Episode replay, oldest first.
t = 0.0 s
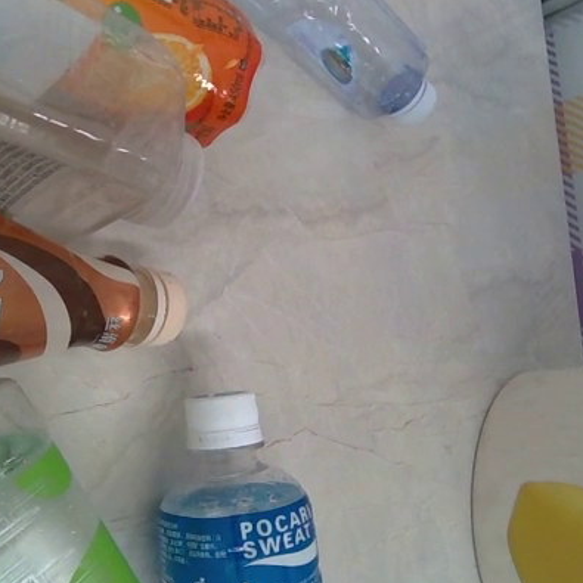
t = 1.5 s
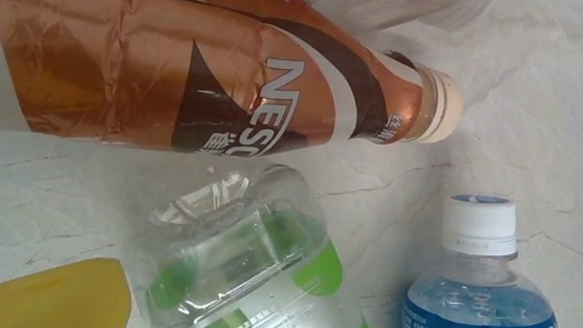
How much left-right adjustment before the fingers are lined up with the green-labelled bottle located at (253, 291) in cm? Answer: That's 3.0 cm to the left.
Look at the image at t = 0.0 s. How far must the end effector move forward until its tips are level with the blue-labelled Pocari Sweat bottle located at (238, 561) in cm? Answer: About 7.5 cm.
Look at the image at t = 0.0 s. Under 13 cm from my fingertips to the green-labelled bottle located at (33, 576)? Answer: Yep
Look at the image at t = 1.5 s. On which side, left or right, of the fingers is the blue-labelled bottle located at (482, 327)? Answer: Right!
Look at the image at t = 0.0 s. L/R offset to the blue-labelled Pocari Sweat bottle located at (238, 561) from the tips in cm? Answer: Looks like 0.8 cm to the right.
